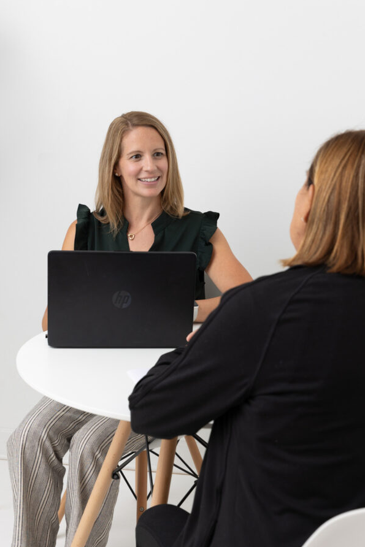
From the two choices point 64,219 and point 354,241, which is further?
point 64,219

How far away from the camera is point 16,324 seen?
277 centimetres

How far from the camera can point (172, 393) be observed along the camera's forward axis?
967 millimetres

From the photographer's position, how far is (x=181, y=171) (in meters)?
2.49

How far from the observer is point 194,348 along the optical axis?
3.06 feet

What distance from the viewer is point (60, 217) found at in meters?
2.64

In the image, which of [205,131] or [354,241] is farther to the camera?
[205,131]

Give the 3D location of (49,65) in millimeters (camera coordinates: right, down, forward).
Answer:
(-554, -870, 2555)

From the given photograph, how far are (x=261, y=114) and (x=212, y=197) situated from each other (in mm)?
376

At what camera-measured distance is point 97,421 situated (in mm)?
1783

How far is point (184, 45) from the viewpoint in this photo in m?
2.42

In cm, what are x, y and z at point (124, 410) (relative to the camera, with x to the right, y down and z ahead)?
(-12, 28, 127)

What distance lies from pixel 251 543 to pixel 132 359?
0.68 metres

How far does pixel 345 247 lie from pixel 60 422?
1.21 metres

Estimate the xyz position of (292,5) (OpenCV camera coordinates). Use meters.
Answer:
(0.42, -1.01, 2.31)

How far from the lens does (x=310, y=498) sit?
906mm

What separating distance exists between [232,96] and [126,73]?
45cm

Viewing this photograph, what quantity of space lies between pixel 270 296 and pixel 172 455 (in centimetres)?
72

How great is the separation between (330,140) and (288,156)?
1.48 meters

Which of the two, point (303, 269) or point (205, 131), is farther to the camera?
point (205, 131)

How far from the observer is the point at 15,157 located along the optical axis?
8.67 ft
